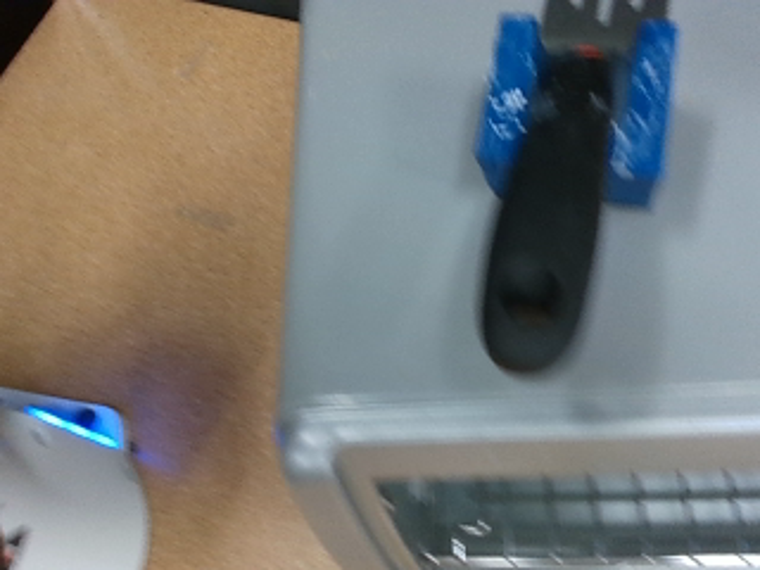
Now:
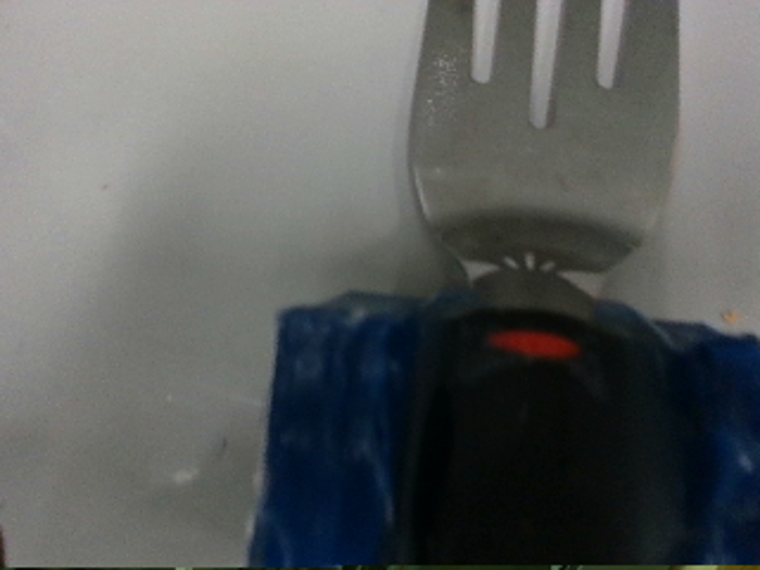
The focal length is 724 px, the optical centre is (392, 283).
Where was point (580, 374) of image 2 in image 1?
[613, 64]
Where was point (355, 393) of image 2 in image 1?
[535, 53]
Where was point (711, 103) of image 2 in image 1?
[697, 27]
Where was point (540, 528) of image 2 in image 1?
[593, 92]
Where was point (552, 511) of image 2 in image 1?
[598, 89]
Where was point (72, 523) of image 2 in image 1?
[387, 190]
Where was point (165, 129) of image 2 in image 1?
[433, 41]
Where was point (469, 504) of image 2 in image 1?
[570, 90]
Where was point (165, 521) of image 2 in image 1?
[429, 189]
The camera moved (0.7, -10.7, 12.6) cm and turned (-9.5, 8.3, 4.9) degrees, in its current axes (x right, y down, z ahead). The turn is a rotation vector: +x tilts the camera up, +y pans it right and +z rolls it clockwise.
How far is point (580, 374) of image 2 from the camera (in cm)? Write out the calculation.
Match in image 1: (613, 64)
Lens distortion: small
Corrected for the turn = (613, 64) rotated by (9.5, -8.3, -4.9) degrees = (488, -80)
Shift in y = -80 - 374 = -454 px
Pixels from centre = -80 - 283 = -363 px
Depth = (focal length * move down - pixels from centre * move ahead) / shift = (724 * (-10.7) - (-363) * 12.6) / (-454) = (-7746.8 - (-4573.8)) / (-454) = -3173 / (-454) = 7.0 cm
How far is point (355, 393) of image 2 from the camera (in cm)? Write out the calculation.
Match in image 1: (535, 53)
Lens distortion: small
Corrected for the turn = (535, 53) rotated by (9.5, -8.3, -4.9) degrees = (408, -90)
Shift in y = -90 - 393 = -483 px
Pixels from centre = -90 - 283 = -373 px
Depth = (focal length * move down - pixels from centre * move ahead) / shift = (724 * (-10.7) - (-373) * 12.6) / (-483) = (-7746.8 - (-4699.8)) / (-483) = -3047 / (-483) = 6.3 cm
